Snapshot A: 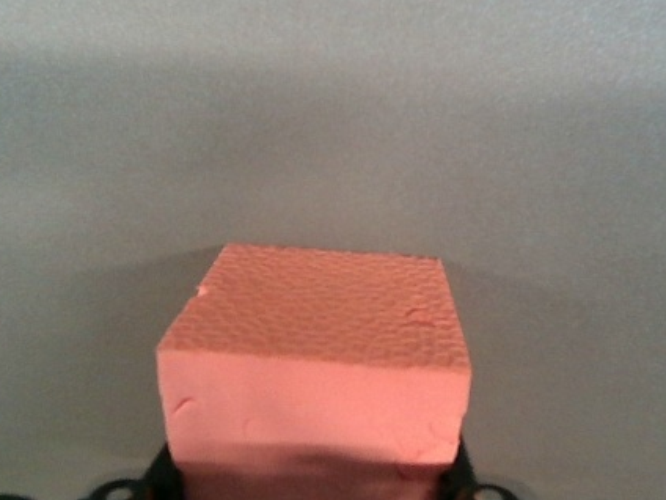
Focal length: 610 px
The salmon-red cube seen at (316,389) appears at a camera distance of 4.6 inches.
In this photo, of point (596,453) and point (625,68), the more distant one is point (596,453).
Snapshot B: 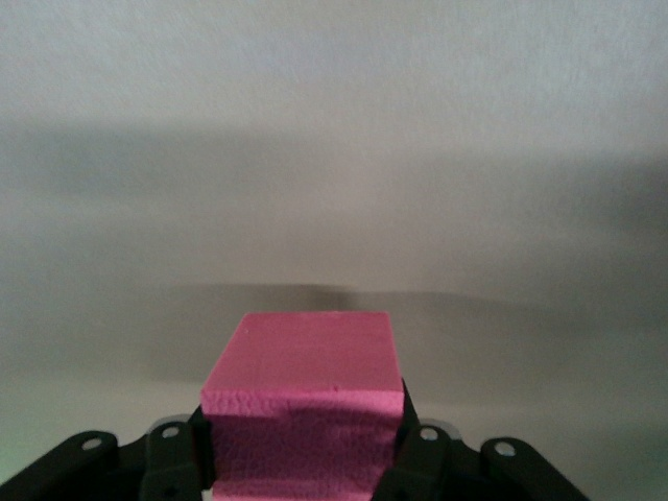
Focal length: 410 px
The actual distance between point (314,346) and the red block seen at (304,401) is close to 1.1 inches.
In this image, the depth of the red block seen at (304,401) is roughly 4.5 inches.
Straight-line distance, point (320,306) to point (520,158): 4.7 inches.
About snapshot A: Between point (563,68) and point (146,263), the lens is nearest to point (563,68).
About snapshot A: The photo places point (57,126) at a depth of 6.3 inches.
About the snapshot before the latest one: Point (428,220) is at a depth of 6.4 inches.
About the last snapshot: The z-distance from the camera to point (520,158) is 7.1 inches.
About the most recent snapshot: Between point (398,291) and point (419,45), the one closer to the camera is point (419,45).
